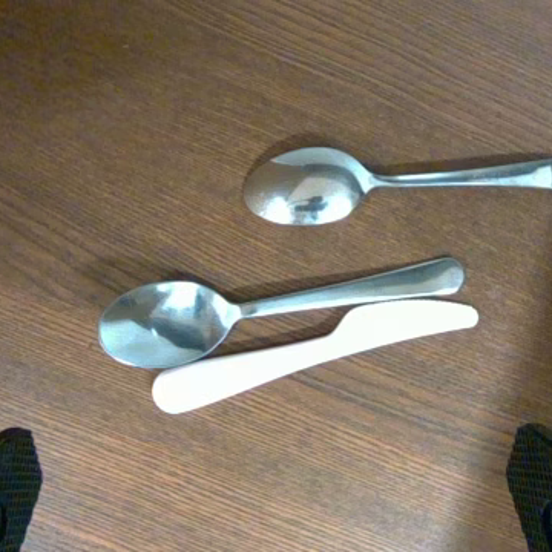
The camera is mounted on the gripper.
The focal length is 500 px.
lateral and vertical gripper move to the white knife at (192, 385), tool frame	Left by 4.3 cm, down by 8.7 cm
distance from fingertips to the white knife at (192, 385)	16.3 cm
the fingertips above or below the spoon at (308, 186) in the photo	Below
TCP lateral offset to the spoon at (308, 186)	Right by 1.6 cm
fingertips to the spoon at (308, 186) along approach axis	18.9 cm
